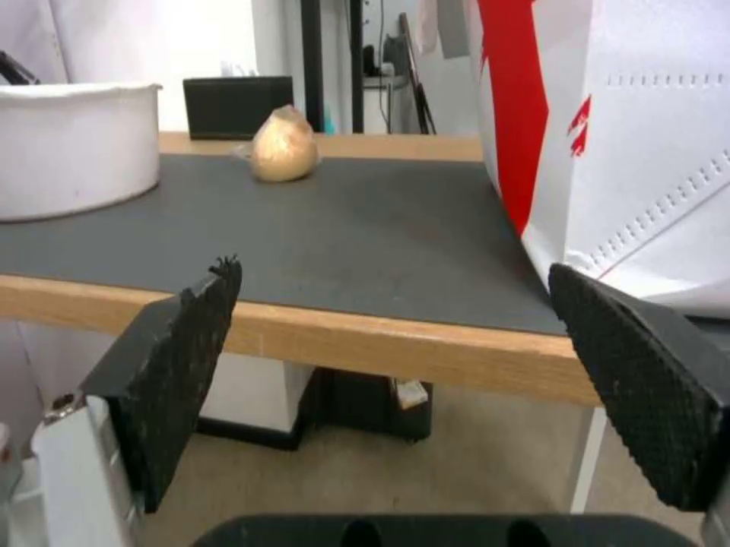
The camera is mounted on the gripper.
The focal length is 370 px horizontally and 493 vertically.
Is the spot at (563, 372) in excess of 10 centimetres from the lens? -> Yes.
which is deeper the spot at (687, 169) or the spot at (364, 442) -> The spot at (364, 442).
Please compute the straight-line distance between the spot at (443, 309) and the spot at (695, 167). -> 15.4 centimetres.
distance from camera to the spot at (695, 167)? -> 20.4 centimetres.
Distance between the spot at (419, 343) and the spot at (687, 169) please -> 16.8 centimetres.
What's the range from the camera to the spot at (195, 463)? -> 117.8 centimetres.
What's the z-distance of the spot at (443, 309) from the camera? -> 26.0 centimetres.
